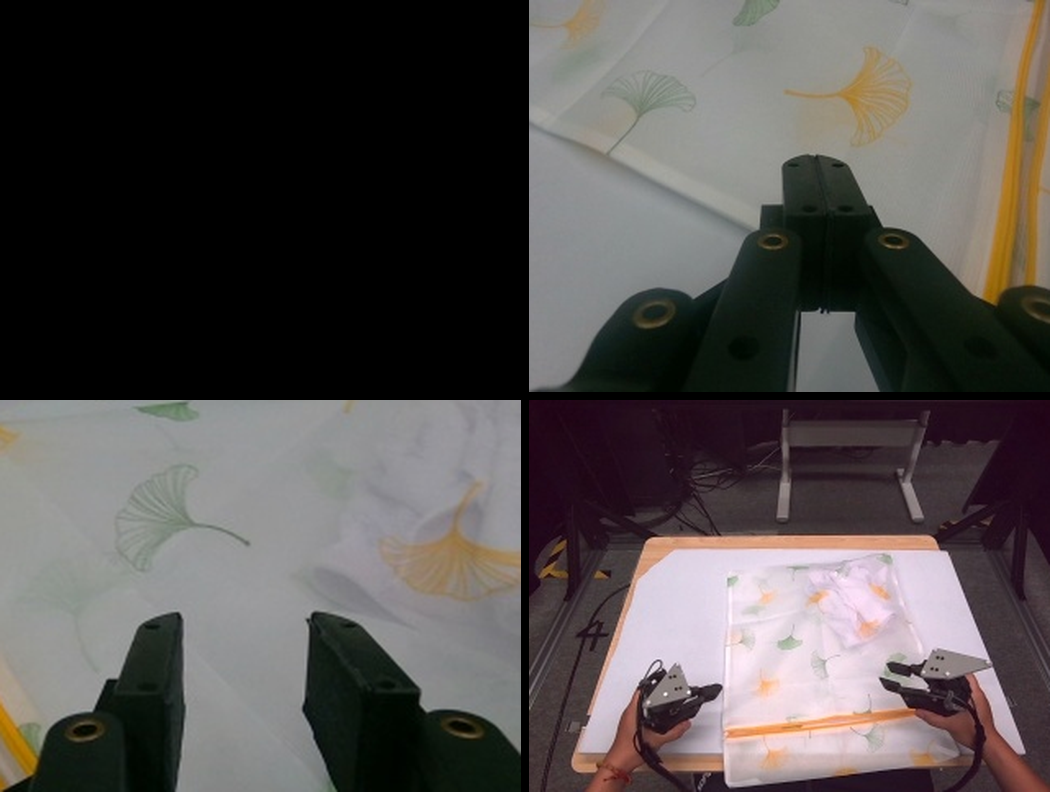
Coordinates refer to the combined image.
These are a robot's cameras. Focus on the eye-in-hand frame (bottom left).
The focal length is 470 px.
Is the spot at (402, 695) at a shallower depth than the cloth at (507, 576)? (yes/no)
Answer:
yes
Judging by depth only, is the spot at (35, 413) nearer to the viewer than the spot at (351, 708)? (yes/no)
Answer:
no
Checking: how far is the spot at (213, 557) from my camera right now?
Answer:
around 213 millimetres
